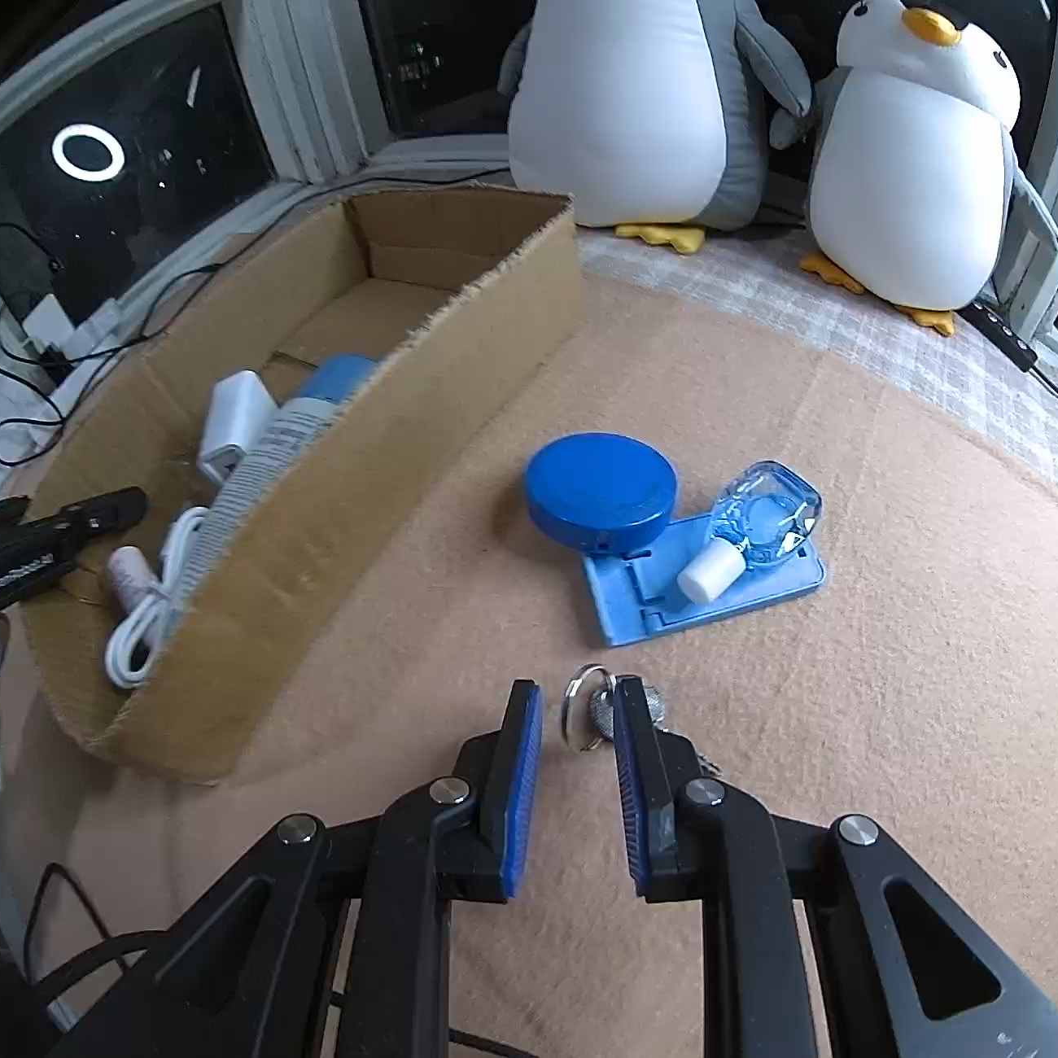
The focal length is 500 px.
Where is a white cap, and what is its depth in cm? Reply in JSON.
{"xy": [720, 563], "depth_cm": 13.9}
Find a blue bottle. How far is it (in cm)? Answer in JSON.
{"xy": [766, 512], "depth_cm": 14.7}
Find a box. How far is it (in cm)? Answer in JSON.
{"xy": [444, 325], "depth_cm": 13.2}
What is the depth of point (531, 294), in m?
0.165
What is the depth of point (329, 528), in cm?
13.3
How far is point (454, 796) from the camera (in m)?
0.076
